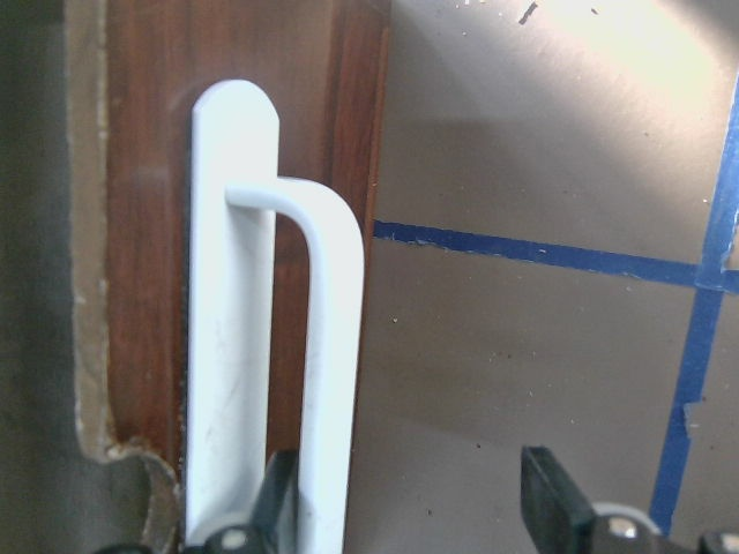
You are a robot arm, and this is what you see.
The distance from the camera to the point at <713, 197> is 22 cm.
Measured point to point, the point at <620, 24> and the point at <467, 319> are 15 cm apart.
The camera is separated from the point at <364, 99> by 26 cm.
The camera's distance to the point at <520, 528> comes out to 27 cm.
The point at <467, 319> is at a depth of 27 cm.
The point at <582, 487> has a depth from the camera of 25 cm.
Seen from the camera, the point at <620, 24> lies at a depth of 23 cm.
The point at <582, 487> and the point at <364, 99> sit about 21 cm from each other.
